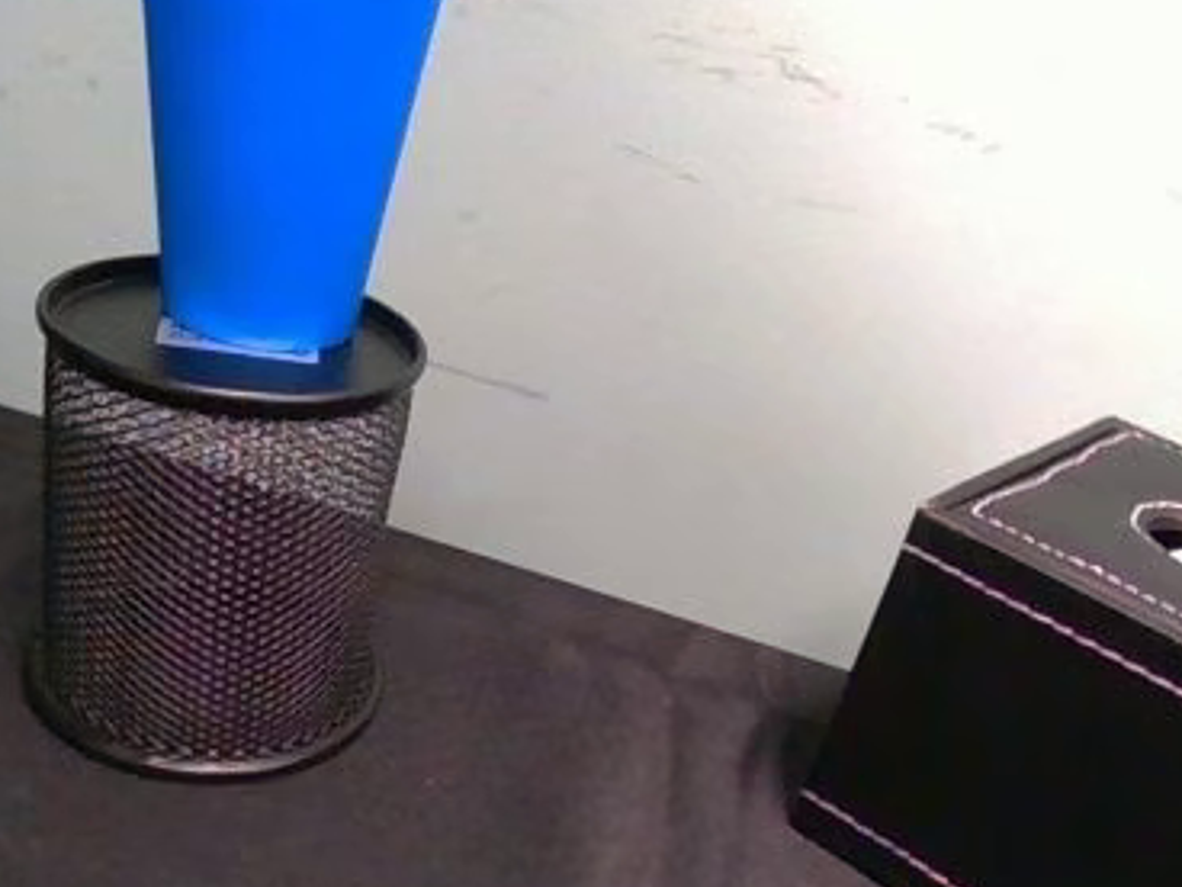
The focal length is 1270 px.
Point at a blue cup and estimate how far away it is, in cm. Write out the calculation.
Location: (287, 27)
Opposite edges: (152, 107), (396, 163)
Apparent span = √((396 - 152)² + (163 - 107)²) = 250 px
Real span ≈ 5.0 cm
Depth = focal length × real span / apparent span = 1270 × 5.0 / 250 = 25.4 cm
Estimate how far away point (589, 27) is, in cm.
57.3
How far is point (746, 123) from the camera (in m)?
0.57
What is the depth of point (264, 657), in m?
0.29
